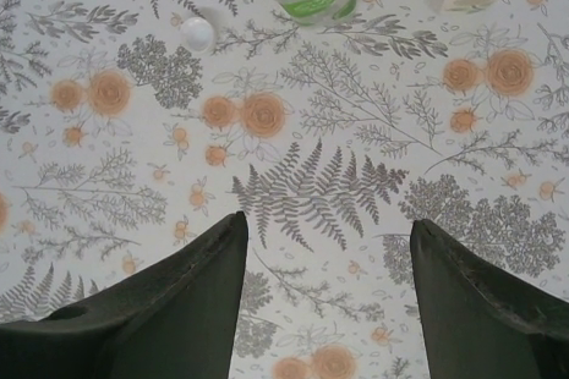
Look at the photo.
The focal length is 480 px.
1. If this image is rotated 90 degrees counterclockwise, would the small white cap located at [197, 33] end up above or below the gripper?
Below.
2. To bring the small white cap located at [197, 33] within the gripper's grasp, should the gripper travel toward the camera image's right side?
No.
